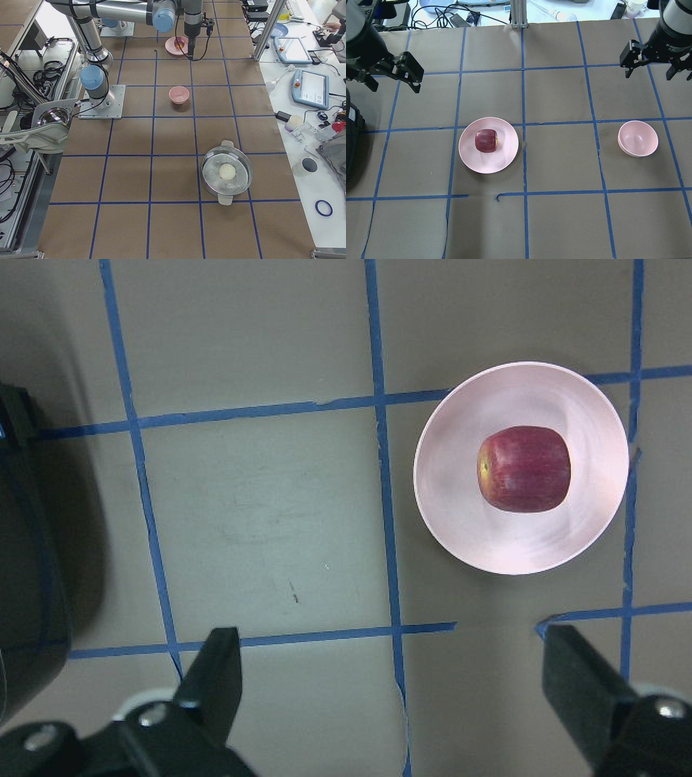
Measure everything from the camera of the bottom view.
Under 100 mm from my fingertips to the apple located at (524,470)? nope
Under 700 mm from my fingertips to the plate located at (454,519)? yep
